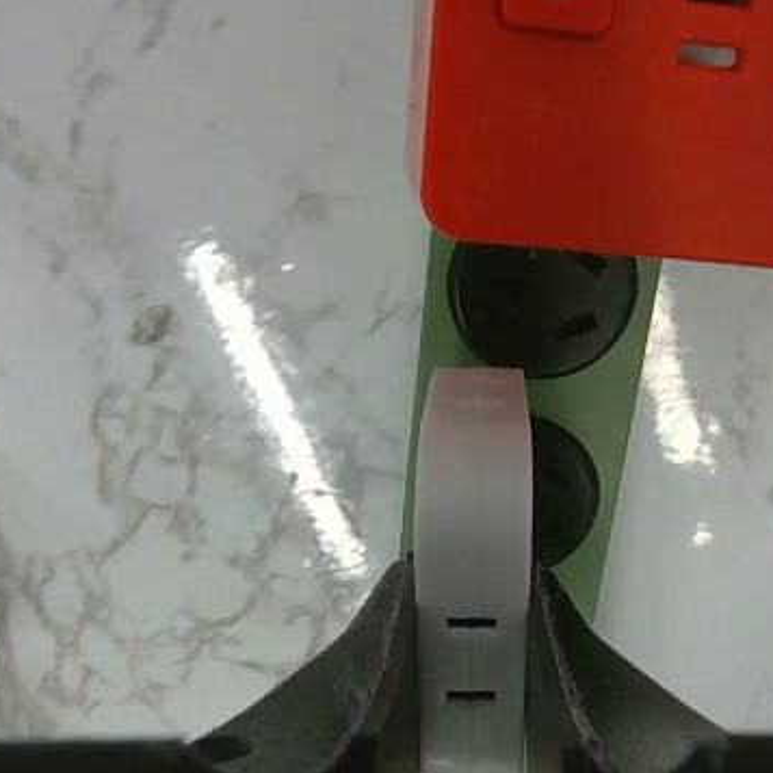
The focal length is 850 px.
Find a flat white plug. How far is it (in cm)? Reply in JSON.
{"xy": [475, 488], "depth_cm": 12.2}
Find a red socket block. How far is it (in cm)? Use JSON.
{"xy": [687, 96], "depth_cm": 11.6}
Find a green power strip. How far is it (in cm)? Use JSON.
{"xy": [590, 392], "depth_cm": 17.3}
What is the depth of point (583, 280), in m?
0.161
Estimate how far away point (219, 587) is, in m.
0.235
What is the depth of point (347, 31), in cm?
17.9
